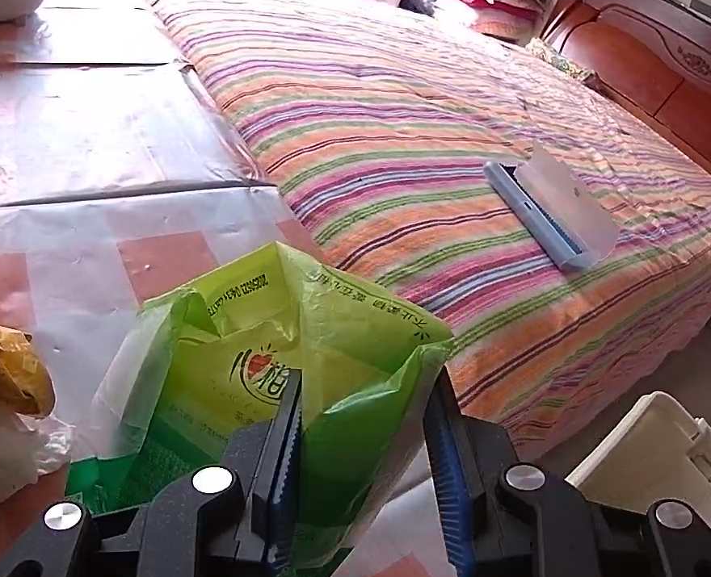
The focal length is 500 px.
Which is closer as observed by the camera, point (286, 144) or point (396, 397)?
point (396, 397)

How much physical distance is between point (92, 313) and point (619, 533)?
0.241 metres

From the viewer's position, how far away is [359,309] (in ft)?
0.372

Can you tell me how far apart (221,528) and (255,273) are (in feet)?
0.246

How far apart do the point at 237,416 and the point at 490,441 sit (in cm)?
6.0

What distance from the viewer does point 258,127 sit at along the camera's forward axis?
485 millimetres

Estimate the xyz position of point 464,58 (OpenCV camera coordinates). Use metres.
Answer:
(0.275, -0.582, 1.147)

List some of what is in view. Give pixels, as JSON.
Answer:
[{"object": "green bag", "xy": [275, 381]}]

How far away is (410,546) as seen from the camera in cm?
19.7

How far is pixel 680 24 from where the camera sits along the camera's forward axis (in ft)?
5.661

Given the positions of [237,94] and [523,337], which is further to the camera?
[237,94]

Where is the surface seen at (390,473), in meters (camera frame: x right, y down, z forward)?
(0.008, 0.041, 0.105)

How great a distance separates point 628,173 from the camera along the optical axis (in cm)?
89.3

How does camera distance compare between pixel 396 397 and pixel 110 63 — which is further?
pixel 110 63

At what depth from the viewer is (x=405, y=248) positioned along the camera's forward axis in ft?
1.249

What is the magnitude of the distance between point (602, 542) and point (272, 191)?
34.1 centimetres

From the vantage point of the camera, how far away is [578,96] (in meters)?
1.545

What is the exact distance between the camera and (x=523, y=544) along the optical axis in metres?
0.066
